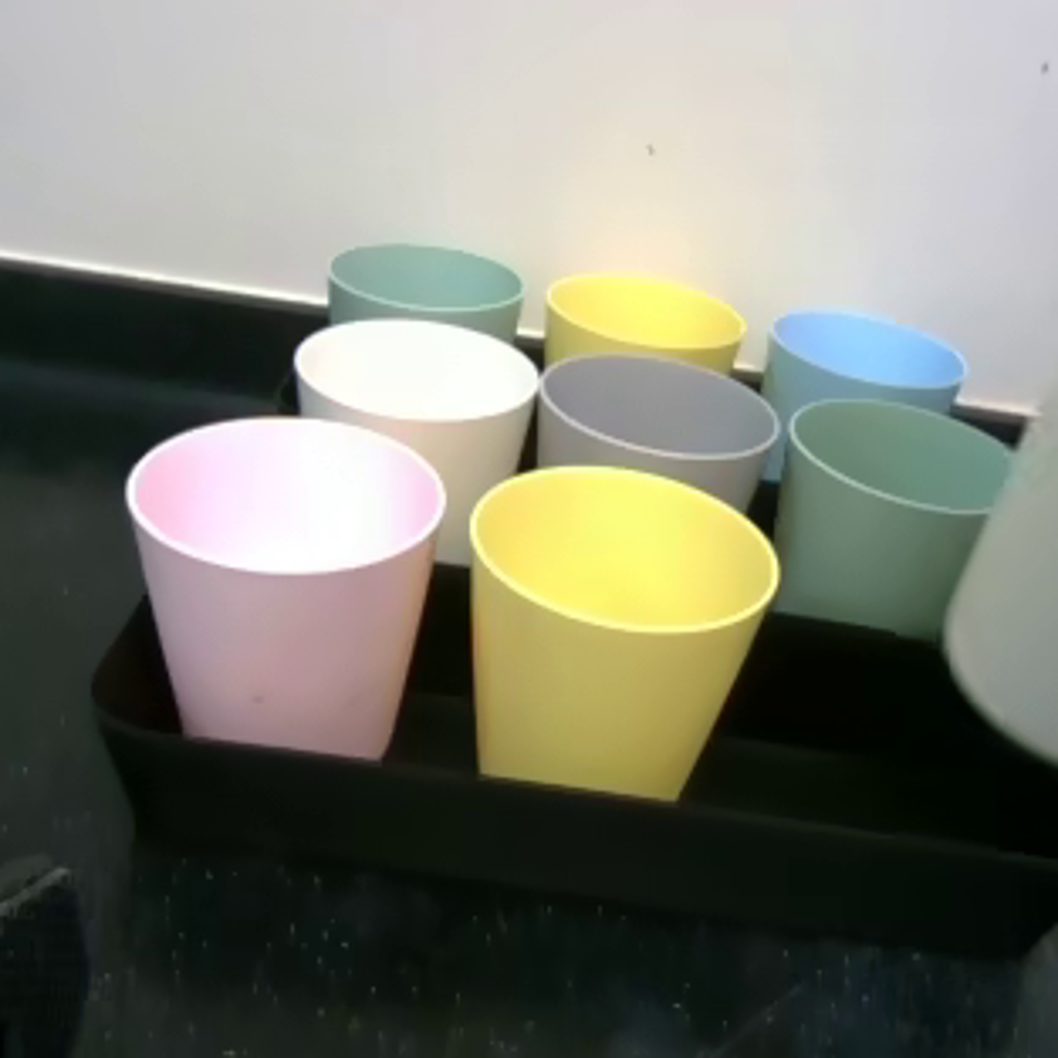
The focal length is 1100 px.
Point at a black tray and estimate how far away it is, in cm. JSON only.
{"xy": [890, 796], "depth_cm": 33.7}
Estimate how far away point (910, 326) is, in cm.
46.4
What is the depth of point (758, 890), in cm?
27.7
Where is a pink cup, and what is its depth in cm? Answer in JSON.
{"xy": [282, 505], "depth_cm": 30.0}
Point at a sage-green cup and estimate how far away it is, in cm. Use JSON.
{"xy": [860, 441], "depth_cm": 36.9}
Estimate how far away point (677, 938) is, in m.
0.28
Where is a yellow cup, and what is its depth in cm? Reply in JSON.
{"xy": [627, 572], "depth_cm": 30.0}
